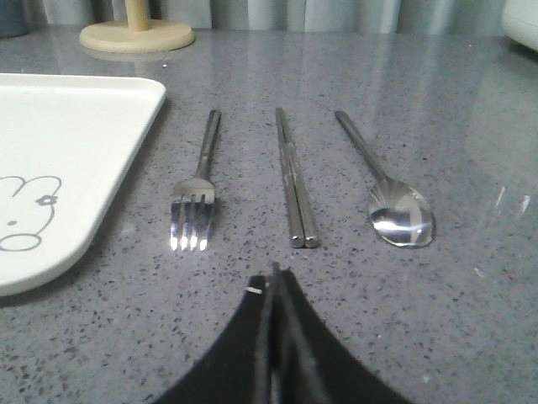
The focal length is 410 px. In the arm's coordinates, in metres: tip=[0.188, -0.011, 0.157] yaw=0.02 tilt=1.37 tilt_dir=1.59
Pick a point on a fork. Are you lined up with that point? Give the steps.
Fork: pixel (193, 198)
Spot straight below the gripper: below the image
Gap right in the image ≈ -0.045 m
Gap up in the image ≈ 0.112 m
Image right, in the arm's axes = (cos(yaw), sin(yaw)) = (cos(0.02), sin(0.02)) = (1.000, 0.020)
Image up, in the arm's axes = (-sin(yaw), cos(yaw)) = (-0.020, 1.000)
Move = gap right × image right + gap up × image up = -0.045 × (1.000, 0.020) + 0.112 × (-0.020, 1.000) = (-0.047, 0.111) m
New position = tip + move = (0.188, -0.011) + (-0.047, 0.111) = (0.141, 0.100) m
Length of the move = √((-0.047)² + 0.111²) = 0.121 m
Lined up (within 0.02 m)? 0.121 ≥ 0.02, so no
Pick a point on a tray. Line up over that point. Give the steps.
Tray: pixel (73, 130)
Spot straight below the gripper: below the image
Gap right in the image ≈ -0.154 m
Gap up in the image ≈ 0.215 m
Image right, in the arm's axes = (cos(yaw), sin(yaw)) = (cos(0.02), sin(0.02)) = (1.000, 0.020)
Image up, in the arm's axes = (-sin(yaw), cos(yaw)) = (-0.020, 1.000)
Move = gap right × image right + gap up × image up = -0.154 × (1.000, 0.020) + 0.215 × (-0.020, 1.000) = (-0.158, 0.212) m
New position = tip + move = (0.188, -0.011) + (-0.158, 0.212) = (0.030, 0.201) m
Length of the move = √((-0.158)² + 0.212²) = 0.264 m
Lined up already (within 0.02 m)? 0.264 ≥ 0.02, so no
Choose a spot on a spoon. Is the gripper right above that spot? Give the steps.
Spoon: pixel (400, 214)
Spot straight below the gripper: below the image
Gap right in the image ≈ 0.074 m
Gap up in the image ≈ 0.121 m
Image right, in the arm's axes = (cos(yaw), sin(yaw)) = (cos(0.02), sin(0.02)) = (1.000, 0.020)
Image up, in the arm's axes = (-sin(yaw), cos(yaw)) = (-0.020, 1.000)
Move = gap right × image right + gap up × image up = 0.074 × (1.000, 0.020) + 0.121 × (-0.020, 1.000) = (0.072, 0.122) m
New position = tip + move = (0.188, -0.011) + (0.072, 0.122) = (0.260, 0.111) m
Length of the move = √(0.072² + 0.122²) = 0.142 m
Lined up (within 0.02 m)? 0.142 ≥ 0.02, so no
